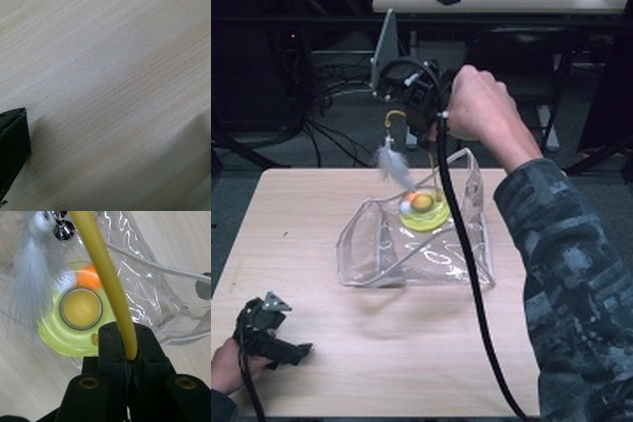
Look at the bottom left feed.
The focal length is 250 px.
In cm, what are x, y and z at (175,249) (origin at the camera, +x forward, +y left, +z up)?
(45.6, -12.4, 11.7)

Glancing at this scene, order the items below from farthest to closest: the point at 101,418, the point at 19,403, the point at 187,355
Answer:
the point at 187,355 > the point at 19,403 > the point at 101,418

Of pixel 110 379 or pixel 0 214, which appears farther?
pixel 0 214

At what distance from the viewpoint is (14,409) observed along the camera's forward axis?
1.399 feet

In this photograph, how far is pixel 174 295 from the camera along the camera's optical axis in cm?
46.5

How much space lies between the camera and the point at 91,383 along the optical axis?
7.4 cm

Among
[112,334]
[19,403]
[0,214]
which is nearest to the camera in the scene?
[112,334]

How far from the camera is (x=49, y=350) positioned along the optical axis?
42.9cm

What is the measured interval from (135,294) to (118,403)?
378 mm

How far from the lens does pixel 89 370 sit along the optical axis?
0.295 feet

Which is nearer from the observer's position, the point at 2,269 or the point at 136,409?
the point at 136,409

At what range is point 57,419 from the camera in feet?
0.193

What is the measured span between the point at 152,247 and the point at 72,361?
242 millimetres

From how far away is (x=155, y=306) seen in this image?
460 millimetres

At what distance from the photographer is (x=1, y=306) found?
404 millimetres

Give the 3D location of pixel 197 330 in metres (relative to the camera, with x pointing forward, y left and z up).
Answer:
(0.280, -0.101, -0.016)

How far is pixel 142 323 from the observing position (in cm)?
45.9

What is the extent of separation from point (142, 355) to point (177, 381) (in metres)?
0.015

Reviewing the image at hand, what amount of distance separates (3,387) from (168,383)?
1.334 ft

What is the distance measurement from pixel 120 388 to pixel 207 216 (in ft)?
1.524

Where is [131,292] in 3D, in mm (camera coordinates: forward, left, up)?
(448, -45, 42)
